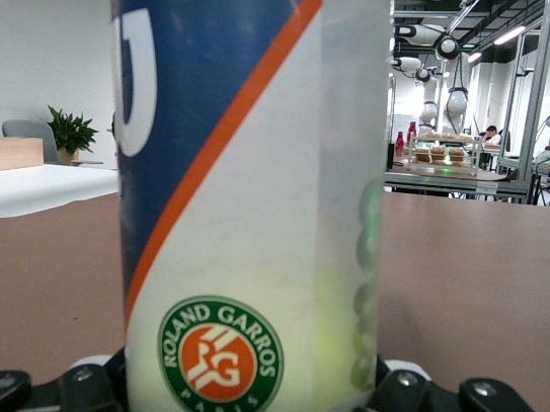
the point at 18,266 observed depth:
0.44 meters.
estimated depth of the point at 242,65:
0.08 meters.
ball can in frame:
Y.
